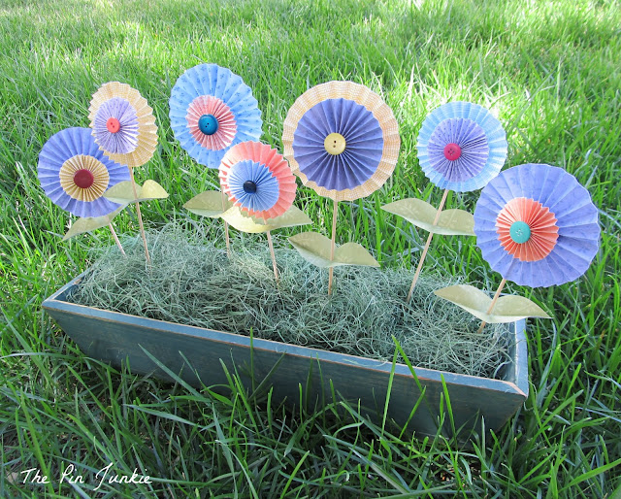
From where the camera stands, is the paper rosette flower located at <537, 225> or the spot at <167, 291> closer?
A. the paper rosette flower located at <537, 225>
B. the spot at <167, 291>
A.
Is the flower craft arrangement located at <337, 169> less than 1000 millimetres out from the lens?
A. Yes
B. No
A.
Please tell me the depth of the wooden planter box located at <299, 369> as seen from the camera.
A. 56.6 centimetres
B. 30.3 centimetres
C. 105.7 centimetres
A.
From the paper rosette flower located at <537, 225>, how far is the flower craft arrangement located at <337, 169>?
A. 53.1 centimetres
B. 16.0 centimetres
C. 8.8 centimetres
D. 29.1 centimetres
B.
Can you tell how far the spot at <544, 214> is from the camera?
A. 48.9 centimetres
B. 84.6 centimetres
A.
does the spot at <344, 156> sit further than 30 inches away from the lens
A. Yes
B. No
B.
